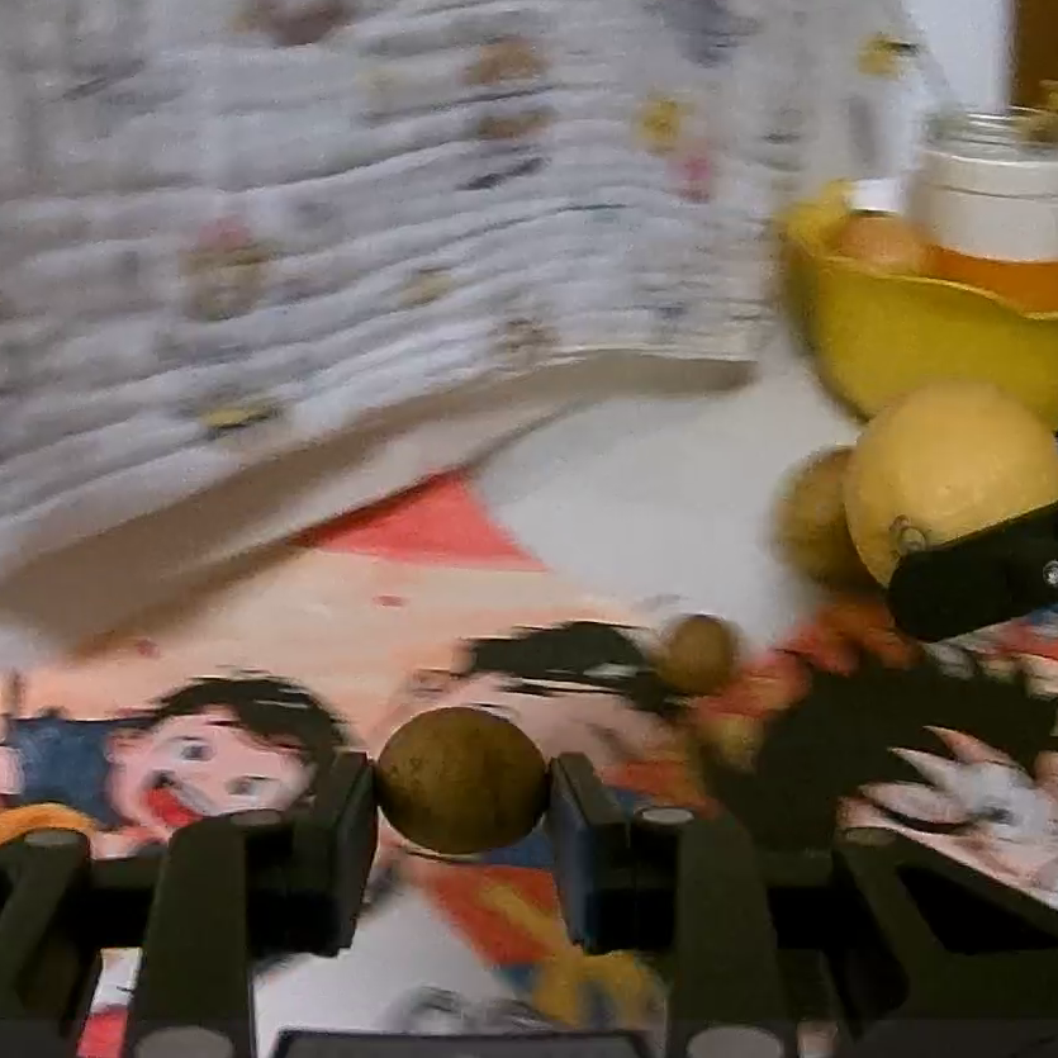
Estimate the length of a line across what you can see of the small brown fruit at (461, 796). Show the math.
True span ≈ 2.4 cm
Opposite edges: (461, 708), (461, 854)
Span in the image = 854 - 708 = 146 px
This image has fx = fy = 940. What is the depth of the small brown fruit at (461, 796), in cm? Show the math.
Distance from the camera = focal length * true span / span in the image = 940 * 2.4 / 146 = 15.5 cm
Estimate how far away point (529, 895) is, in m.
0.241
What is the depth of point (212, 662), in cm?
33.0
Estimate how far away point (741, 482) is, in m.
0.417
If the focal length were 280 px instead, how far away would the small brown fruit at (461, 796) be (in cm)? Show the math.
Distance from the camera = focal length * true span / span in the image = 280 * 2.4 / 146 = 4.6 cm
